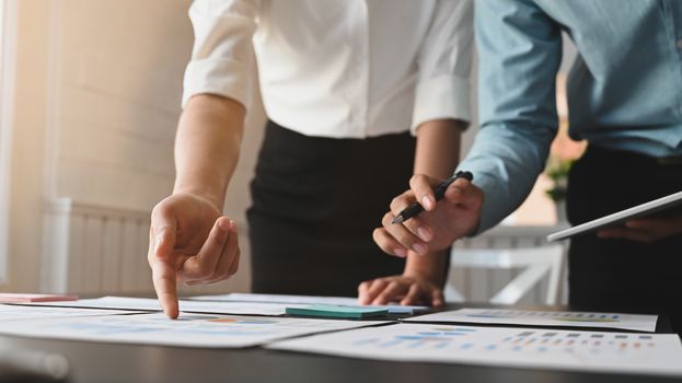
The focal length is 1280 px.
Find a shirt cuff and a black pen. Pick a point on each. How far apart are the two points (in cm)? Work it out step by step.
Shirt cuff: at (219, 80), depth ≈ 213.4 cm
Black pen: at (438, 196), depth ≈ 177.7 cm
Offset across the image ≈ 39.0 cm
Depth offset = 213.4 − 177.7 = 35.7 cm
Straight-line distance = √(offset across the image² + depth offset²) = √(39.0² + 35.7²) = 52.9 cm
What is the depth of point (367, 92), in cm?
243.4
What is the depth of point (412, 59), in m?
2.425
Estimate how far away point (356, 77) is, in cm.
244.4
